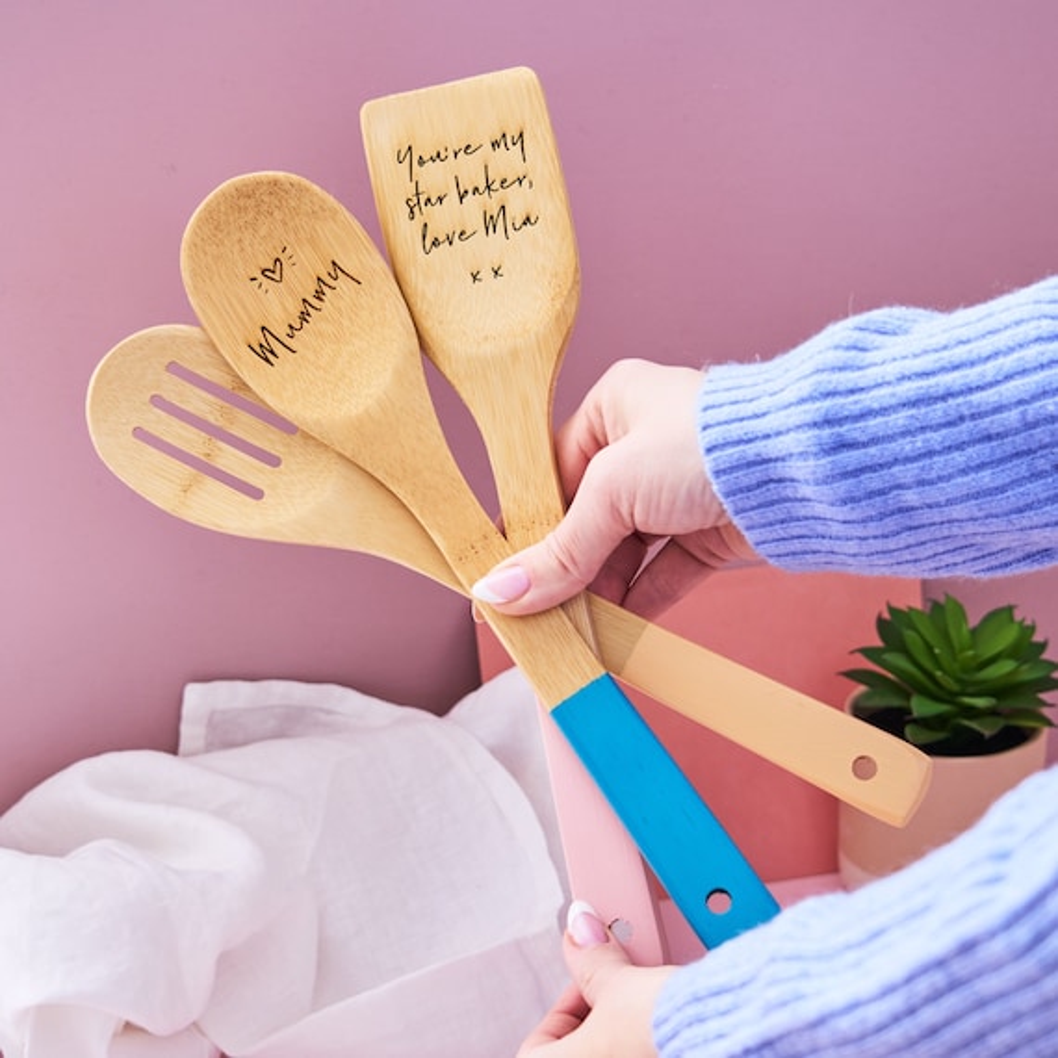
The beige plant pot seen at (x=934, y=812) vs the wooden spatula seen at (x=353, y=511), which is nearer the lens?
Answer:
The wooden spatula
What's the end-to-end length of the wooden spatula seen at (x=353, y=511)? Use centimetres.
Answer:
28.3 cm
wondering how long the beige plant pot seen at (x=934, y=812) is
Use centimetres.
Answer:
9.2 cm
